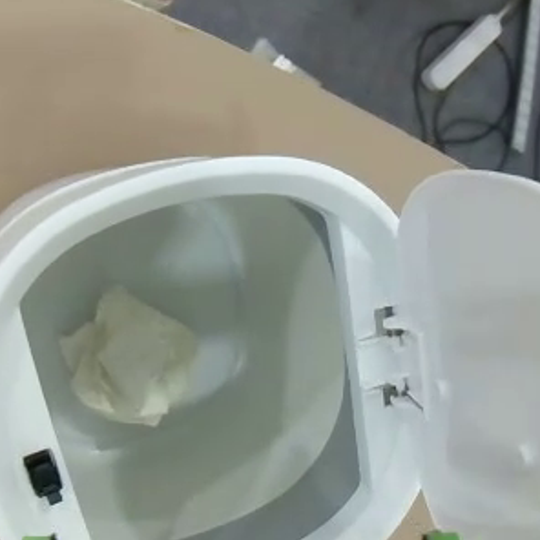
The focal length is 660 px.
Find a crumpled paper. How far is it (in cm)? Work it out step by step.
Position in the image: (130, 356)
Opposite edges: (89, 321), (178, 406)
Size in pixels = sqrt((178 - 89)^2 + (406 - 321)^2) = 123 px
Real size: about 5.2 cm
Distance from the camera = focal length * real size / size in pixels = 660 * 5.2 / 123 = 27.9 cm
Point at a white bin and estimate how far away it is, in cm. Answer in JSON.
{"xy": [2, 332], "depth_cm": 14.4}
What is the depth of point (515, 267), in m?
0.122
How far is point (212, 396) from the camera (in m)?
0.306
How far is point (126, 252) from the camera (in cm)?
27.1
